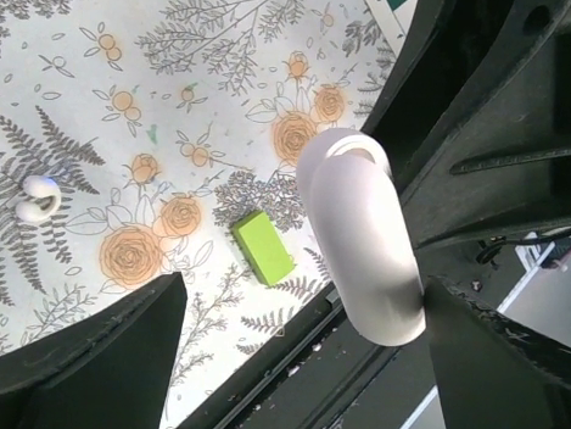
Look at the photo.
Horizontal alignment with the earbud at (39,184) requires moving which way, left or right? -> left
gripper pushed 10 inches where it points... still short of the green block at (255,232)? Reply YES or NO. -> NO
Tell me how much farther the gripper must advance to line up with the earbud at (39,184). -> about 0.126 meters
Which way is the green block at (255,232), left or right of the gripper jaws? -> left
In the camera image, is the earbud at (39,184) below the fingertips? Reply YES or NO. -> NO
